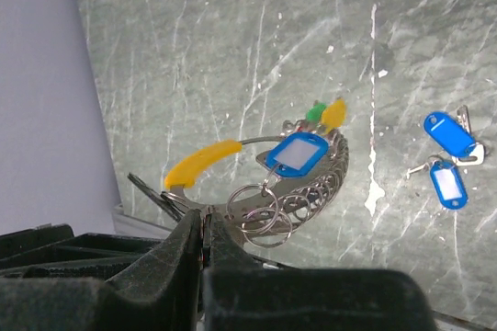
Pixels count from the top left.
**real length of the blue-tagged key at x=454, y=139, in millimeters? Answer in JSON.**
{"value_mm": 48}

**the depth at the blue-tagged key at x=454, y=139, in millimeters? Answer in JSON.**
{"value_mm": 321}

